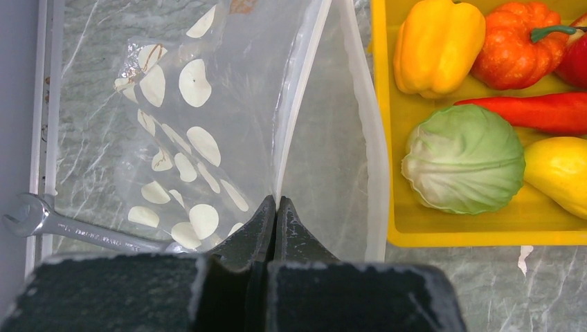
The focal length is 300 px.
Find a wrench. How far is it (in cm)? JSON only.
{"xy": [35, 219], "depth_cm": 32.3}
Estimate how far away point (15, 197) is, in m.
0.33
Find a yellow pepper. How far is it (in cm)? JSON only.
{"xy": [441, 36], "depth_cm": 26.2}
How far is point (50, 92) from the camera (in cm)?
35.1
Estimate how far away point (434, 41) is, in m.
0.26
